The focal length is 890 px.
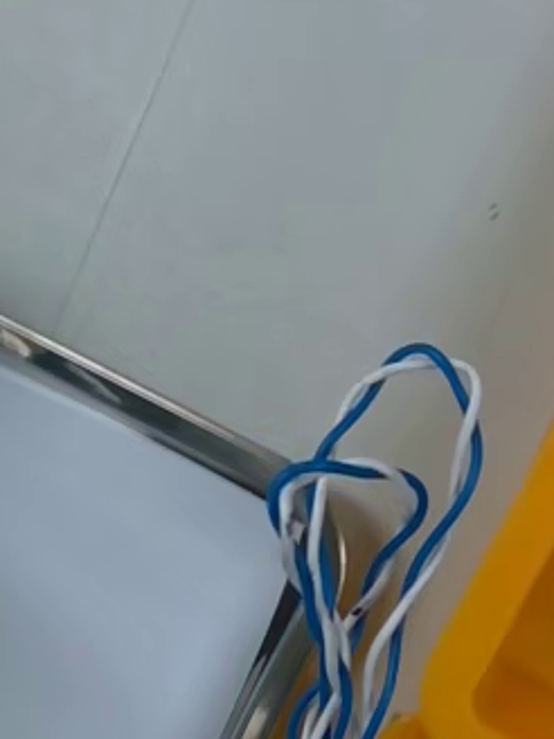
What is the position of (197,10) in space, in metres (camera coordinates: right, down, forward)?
(-0.030, -0.135, 0.359)

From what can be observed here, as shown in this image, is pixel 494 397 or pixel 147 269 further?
pixel 147 269

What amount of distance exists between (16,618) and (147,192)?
17.8 centimetres

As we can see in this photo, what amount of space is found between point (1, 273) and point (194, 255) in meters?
0.082

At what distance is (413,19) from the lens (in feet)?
1.110

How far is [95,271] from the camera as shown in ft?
1.189

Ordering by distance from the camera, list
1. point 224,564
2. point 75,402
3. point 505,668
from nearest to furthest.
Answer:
point 505,668, point 224,564, point 75,402

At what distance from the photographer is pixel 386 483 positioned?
0.328 meters

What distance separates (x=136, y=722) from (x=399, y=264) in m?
0.204

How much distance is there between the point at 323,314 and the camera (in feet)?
1.112

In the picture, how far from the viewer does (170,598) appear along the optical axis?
34.0 cm

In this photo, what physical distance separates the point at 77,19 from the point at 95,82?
0.026m

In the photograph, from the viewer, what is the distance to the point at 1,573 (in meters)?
0.360

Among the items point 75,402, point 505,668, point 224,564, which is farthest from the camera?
point 75,402

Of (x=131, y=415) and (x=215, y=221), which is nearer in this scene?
(x=131, y=415)

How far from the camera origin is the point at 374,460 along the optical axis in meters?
0.328

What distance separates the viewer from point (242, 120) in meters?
0.352

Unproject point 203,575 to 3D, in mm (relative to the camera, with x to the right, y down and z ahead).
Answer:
(-28, 79, 336)

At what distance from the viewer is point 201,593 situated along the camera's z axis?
0.336 meters

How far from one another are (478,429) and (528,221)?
0.249 feet

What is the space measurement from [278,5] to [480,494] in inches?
7.75

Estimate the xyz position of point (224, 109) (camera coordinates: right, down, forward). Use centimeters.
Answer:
(-2.0, -9.7, 35.4)

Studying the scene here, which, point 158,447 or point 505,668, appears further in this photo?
point 158,447
